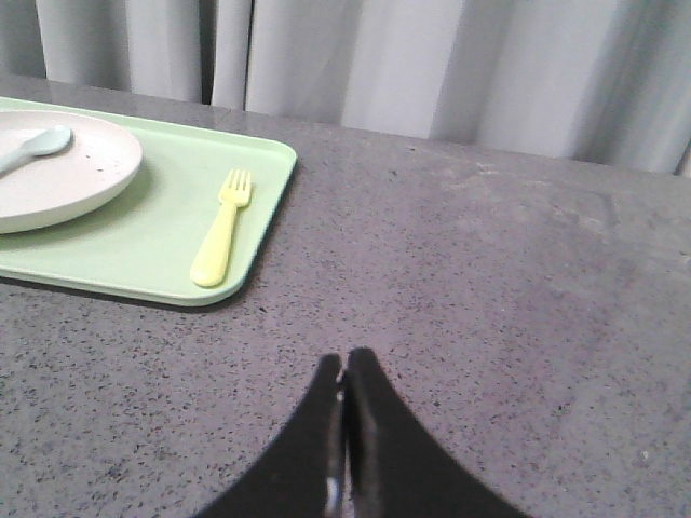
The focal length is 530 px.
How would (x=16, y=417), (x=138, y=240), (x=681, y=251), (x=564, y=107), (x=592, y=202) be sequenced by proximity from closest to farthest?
(x=16, y=417)
(x=138, y=240)
(x=681, y=251)
(x=592, y=202)
(x=564, y=107)

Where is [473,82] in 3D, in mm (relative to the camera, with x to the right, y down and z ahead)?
(154, -193, 628)

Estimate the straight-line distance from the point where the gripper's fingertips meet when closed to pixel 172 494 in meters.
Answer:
0.17

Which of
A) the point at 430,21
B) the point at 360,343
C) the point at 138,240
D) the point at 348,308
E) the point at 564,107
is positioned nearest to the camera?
the point at 360,343

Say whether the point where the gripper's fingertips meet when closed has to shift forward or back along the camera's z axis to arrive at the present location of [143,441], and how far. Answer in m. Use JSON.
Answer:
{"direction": "forward", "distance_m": 0.142}

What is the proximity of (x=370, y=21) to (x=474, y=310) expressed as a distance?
381 millimetres

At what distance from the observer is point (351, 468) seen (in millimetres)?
91

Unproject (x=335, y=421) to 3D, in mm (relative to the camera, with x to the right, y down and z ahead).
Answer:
(-1, 28, 84)

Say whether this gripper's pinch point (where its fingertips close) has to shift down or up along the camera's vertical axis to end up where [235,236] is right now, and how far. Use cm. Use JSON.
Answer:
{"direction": "up", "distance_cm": 4.0}

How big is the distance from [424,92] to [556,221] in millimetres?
229

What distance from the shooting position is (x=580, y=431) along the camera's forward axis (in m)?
0.30

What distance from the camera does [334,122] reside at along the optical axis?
0.68 meters

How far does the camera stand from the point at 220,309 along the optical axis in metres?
0.34

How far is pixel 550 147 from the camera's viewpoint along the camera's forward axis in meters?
0.66

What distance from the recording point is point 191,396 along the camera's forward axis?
28.4 centimetres

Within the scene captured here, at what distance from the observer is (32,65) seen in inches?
26.41

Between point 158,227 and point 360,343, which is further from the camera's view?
point 158,227

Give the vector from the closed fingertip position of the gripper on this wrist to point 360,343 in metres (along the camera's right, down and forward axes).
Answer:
(0.008, 0.029, 0.217)

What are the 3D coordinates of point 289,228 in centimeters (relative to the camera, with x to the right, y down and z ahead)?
(-4.3, -1.5, 43.8)

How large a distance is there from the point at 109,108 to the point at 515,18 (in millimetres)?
462

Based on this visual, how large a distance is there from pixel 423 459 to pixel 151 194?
0.42 metres

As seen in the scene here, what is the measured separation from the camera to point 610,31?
0.58 meters

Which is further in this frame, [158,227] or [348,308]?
[158,227]

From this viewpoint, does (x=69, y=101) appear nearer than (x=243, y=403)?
No

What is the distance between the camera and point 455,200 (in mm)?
519

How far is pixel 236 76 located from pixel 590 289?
0.47 metres

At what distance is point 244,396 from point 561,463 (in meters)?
0.17
